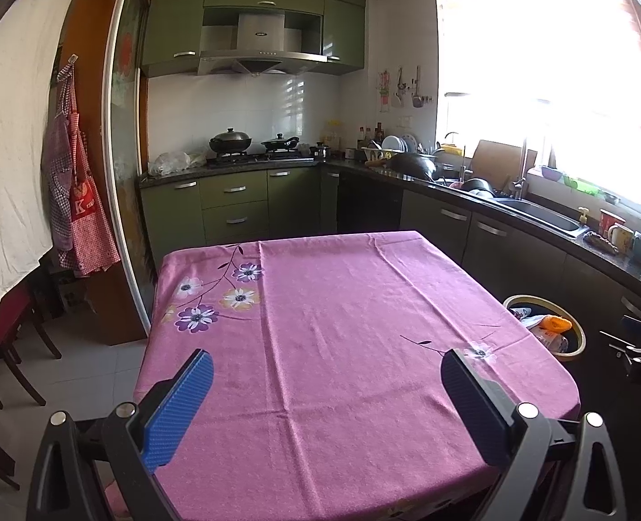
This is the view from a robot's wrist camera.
pixel of the pink tablecloth	(352,323)
depth reading for point (323,427)	0.8 feet
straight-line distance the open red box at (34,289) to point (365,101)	No open red box in this image
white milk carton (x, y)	Not in view
camera proximity point (230,202) vs point (195,285)	Point (195,285)
